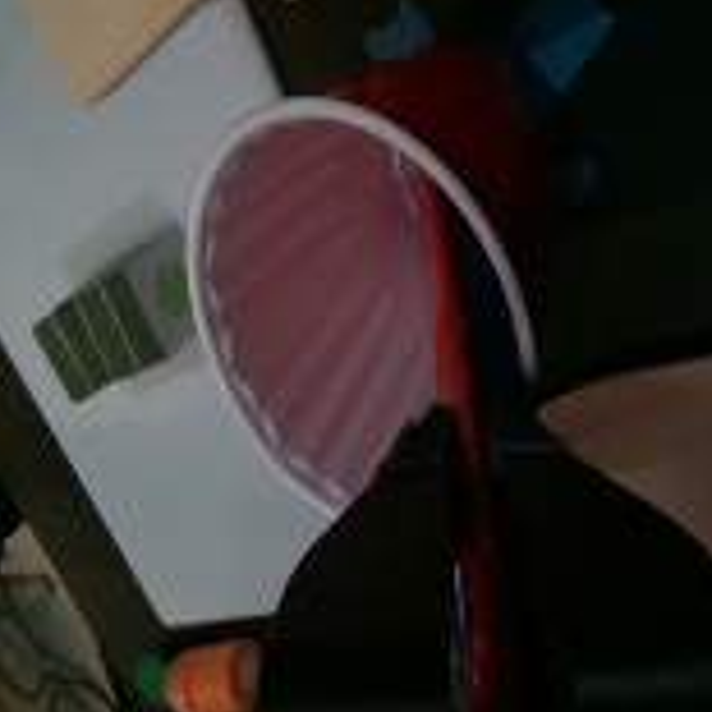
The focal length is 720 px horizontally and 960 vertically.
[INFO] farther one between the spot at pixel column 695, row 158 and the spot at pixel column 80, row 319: The spot at pixel column 80, row 319
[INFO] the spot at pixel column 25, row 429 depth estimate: 52.8 cm
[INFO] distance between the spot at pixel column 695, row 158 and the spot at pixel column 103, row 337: 28.6 cm
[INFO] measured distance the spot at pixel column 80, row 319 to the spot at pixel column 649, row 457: 28.0 cm
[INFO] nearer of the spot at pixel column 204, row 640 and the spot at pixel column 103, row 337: The spot at pixel column 103, row 337
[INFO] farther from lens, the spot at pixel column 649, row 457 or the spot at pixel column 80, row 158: The spot at pixel column 80, row 158
